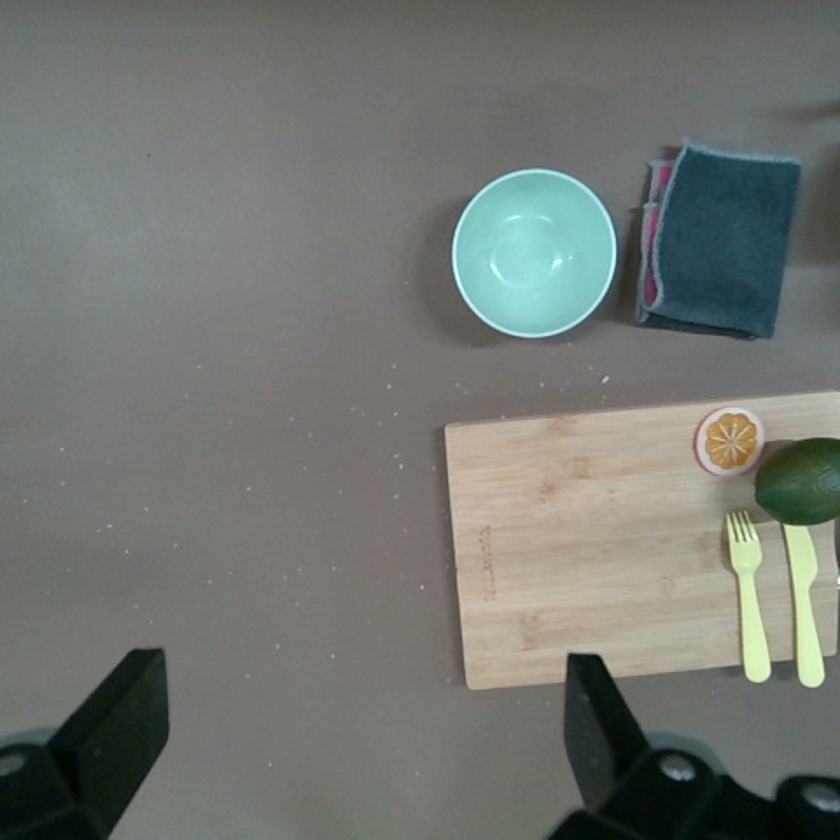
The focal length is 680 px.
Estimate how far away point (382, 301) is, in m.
0.554
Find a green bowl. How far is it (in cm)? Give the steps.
Location: (536, 235)
Opposite edges: (533, 170), (533, 336)
Apparent size = 336 − 170 = 166 px
Real size ≈ 12.0 cm
Depth = focal length × real size / apparent size = 680 × 12.0 / 166 = 49.2 cm
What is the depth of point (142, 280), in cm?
55.1
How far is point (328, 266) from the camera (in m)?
0.549
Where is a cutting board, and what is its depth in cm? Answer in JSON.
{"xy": [590, 541], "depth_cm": 57.2}
